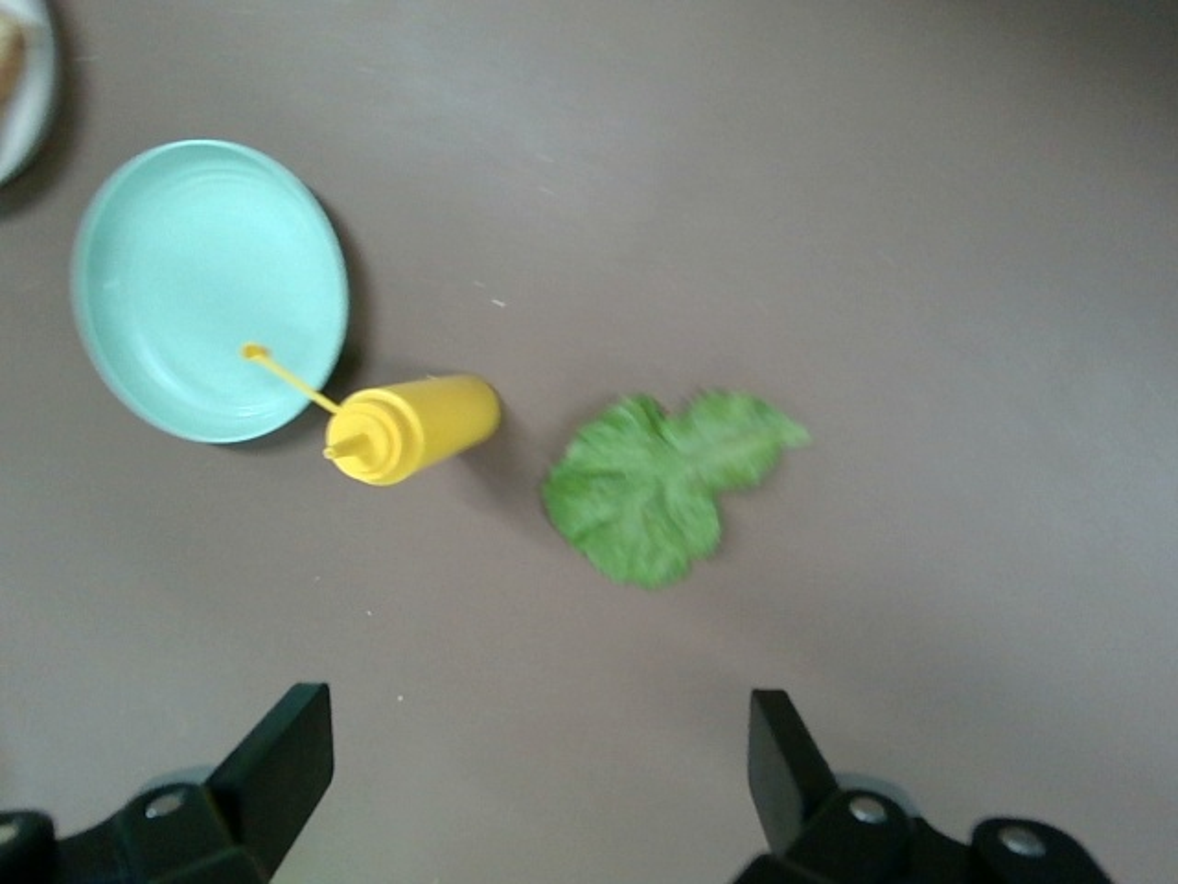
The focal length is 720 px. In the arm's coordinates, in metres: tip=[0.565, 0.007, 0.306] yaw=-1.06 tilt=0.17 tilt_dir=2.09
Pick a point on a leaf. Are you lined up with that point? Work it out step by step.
Leaf: pixel (639, 477)
Going straight down, the gripper lands at: (651, 484)
Offset right in the picture ≈ -0.008 m
Offset up in the picture ≈ 0.004 m
Picture right, in the arm's axes = (cos(yaw), sin(yaw)) = (cos(-1.06), sin(-1.06)) = (0.489, -0.872)
Picture up, in the arm's axes = (-sin(yaw), cos(yaw)) = (0.872, 0.489)
Move = offset right × picture right + offset up × picture up = -0.008 × (0.489, -0.872) + 0.004 × (0.872, 0.489) = (0.000, 0.009) m
New position = tip + move = (0.565, 0.007) + (0.000, 0.009) = (0.565, 0.016) m
Length of the move = √(0.000² + 0.009²) = 0.009 m
Lined up (within 0.02 m)? 0.009 < 0.02, so yes
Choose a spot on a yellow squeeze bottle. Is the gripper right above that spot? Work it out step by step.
Yellow squeeze bottle: pixel (387, 431)
Going straight down, the gripper lands at: (651, 484)
Offset right in the picture ≈ -0.112 m
Offset up in the picture ≈ 0.047 m
Picture right, in the arm's axes = (cos(yaw), sin(yaw)) = (cos(-1.06), sin(-1.06)) = (0.489, -0.872)
Picture up, in the arm's axes = (-sin(yaw), cos(yaw)) = (0.872, 0.489)
Move = offset right × picture right + offset up × picture up = -0.112 × (0.489, -0.872) + 0.047 × (0.872, 0.489) = (-0.014, 0.121) m
New position = tip + move = (0.565, 0.007) + (-0.014, 0.121) = (0.551, 0.128) m
Length of the move = √((-0.014)² + 0.121²) = 0.122 m
Lined up (within 0.02 m)? 0.122 ≥ 0.02, so no
